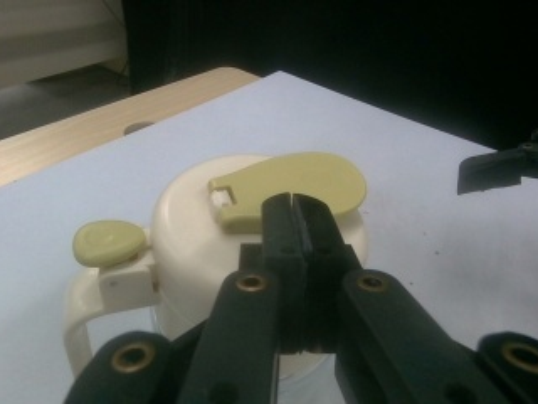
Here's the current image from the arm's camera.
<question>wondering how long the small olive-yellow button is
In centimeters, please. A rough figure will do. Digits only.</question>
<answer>2</answer>
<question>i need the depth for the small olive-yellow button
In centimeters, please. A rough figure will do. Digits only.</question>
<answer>11</answer>
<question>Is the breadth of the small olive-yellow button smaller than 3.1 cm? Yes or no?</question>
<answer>yes</answer>
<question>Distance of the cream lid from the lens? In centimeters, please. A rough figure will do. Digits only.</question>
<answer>12</answer>
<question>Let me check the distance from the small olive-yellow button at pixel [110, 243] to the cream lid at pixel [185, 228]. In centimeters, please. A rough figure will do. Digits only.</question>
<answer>2</answer>
